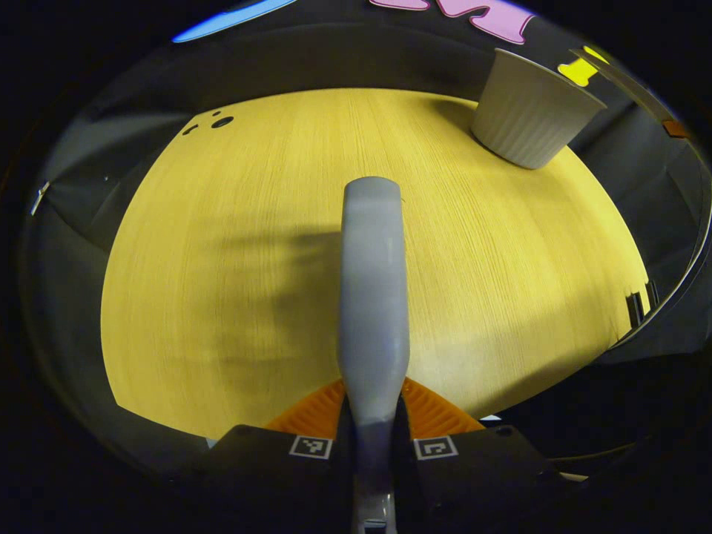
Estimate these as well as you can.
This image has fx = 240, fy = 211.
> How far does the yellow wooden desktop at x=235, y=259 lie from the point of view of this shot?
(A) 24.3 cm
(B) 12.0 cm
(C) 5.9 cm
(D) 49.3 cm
(A)
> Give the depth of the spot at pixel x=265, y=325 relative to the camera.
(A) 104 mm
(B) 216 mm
(B)
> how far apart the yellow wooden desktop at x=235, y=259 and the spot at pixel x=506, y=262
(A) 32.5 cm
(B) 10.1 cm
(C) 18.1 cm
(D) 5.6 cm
(A)
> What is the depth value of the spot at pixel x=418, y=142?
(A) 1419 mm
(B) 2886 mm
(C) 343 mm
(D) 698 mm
(C)
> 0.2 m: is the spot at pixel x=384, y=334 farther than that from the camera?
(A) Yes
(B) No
(B)
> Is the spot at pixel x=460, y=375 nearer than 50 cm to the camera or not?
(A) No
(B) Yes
(B)
